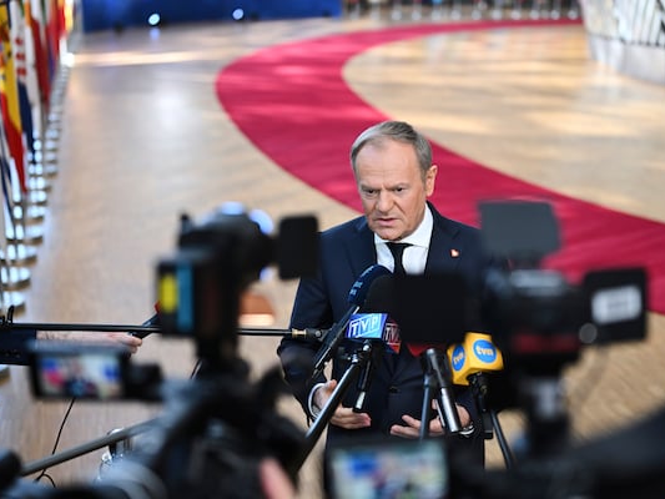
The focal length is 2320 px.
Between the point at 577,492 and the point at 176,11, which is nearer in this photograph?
the point at 577,492

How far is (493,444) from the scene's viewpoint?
876cm

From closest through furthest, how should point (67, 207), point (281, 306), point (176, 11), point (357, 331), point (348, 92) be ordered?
point (357, 331), point (281, 306), point (67, 207), point (348, 92), point (176, 11)

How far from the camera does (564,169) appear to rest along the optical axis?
744 inches

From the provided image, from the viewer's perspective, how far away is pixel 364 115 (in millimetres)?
23638

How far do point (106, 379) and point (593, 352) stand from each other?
8.53 m

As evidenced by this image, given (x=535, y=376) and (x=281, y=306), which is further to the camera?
(x=281, y=306)

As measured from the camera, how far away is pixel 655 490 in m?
2.29

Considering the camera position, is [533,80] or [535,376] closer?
[535,376]

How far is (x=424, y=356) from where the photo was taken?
13.5ft

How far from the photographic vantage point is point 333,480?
8.71ft

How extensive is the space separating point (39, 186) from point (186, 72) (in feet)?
42.2

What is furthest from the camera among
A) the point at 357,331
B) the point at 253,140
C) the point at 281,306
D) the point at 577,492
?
the point at 253,140

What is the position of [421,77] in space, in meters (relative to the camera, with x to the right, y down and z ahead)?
(1.11, -2.16, 29.23)

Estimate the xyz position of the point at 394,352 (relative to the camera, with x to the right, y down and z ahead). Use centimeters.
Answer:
(14, 23, 519)

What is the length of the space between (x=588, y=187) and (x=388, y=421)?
1234 centimetres

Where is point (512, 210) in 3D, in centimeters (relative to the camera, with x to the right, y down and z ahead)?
(21, -5, 271)

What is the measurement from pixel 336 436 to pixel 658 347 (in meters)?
5.66

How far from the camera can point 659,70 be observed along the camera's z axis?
29045 millimetres

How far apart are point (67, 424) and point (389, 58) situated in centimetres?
2449

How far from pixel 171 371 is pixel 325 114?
13.8m

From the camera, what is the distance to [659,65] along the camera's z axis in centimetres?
2905

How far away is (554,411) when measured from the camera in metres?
2.40
